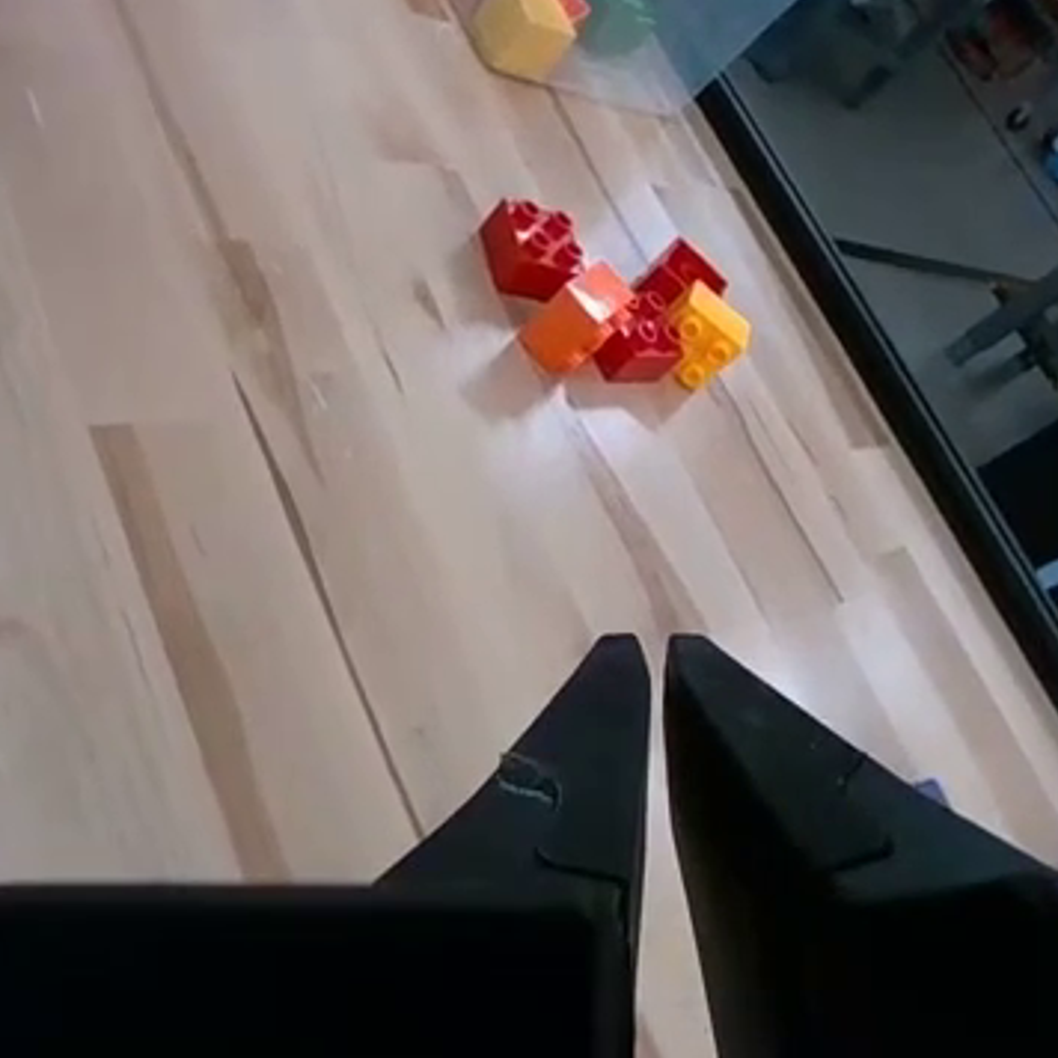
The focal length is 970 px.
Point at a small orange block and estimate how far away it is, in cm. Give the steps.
Location: (569, 331)
Endpoints: (538, 360), (620, 278)
Apparent size = √((620 − 538)² + (360 − 278)²) = 116 px
True size ≈ 4.3 cm
Distance from the camera = focal length × true size ÷ apparent size = 970 × 4.3 ÷ 116 = 36.0 cm
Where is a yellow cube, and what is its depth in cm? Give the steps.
Location: (521, 49)
Endpoints: (474, 35), (575, 35)
Apparent size = 575 − 474 = 101 px
True size ≈ 4.7 cm
Distance from the camera = focal length × true size ÷ apparent size = 970 × 4.7 ÷ 101 = 45.1 cm
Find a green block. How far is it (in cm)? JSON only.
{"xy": [607, 40], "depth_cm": 48.2}
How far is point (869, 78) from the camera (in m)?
3.807
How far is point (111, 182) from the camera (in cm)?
28.7
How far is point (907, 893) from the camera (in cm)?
5.5
